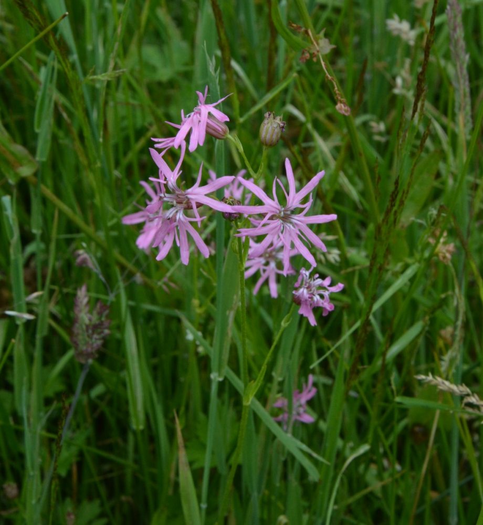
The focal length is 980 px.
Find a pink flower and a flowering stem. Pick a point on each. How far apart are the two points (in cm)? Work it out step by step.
Pink flower: pixel (176, 210), depth ≈ 32.9 cm
Flowering stem: pixel (245, 410), depth ≈ 33.9 cm
Gap across the image ≈ 7.2 cm
Depth gap = 33.9 − 32.9 = 1.0 cm
Straight-line distance = √(gap across the image² + depth gap²) = √(7.2² + 1.0²) = 7.3 cm
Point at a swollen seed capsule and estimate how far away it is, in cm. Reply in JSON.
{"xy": [271, 129], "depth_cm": 32.0}
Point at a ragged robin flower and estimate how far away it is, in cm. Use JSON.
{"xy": [284, 219], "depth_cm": 32.0}
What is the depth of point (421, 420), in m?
0.44
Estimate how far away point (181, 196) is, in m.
0.33
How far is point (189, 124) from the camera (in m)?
0.32
